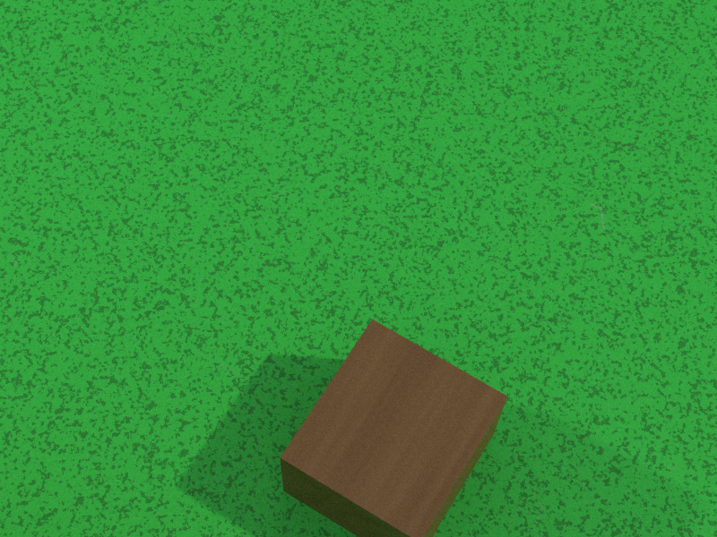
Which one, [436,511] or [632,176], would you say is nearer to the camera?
[436,511]

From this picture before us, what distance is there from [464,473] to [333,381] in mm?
39

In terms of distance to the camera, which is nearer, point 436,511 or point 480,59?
point 436,511

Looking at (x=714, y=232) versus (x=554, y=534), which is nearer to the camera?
(x=554, y=534)

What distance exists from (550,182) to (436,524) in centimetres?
10.9

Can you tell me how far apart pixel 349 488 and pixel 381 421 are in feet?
0.06

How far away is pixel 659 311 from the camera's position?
0.35 metres

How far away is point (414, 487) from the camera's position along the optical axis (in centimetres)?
30.1

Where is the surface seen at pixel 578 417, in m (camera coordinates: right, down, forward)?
(0.057, 0.039, 0.339)

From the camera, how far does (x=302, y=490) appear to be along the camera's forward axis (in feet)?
1.04

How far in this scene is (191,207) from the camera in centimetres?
36.3

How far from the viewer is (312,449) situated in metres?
0.30

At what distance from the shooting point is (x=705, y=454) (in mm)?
336

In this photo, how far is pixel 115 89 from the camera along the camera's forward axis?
0.38 m

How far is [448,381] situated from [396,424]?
17mm

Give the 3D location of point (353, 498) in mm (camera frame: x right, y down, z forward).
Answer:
(-1, 53, 299)

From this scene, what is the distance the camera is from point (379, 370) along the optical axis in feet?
1.03
